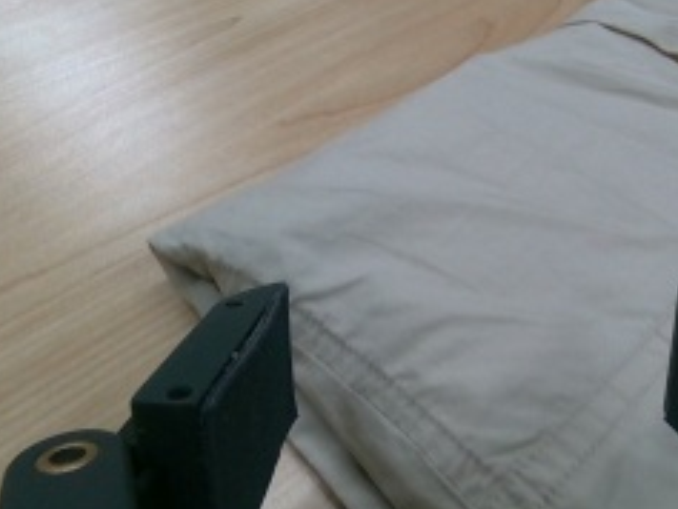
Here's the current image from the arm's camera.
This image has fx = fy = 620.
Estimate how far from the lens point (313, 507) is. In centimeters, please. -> 12.7 cm
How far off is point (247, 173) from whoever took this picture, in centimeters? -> 18.9 cm
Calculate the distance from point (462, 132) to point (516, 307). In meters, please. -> 0.057 m
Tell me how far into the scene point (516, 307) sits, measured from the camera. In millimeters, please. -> 130 mm
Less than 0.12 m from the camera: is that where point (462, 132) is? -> no
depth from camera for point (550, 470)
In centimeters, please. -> 10.8 cm
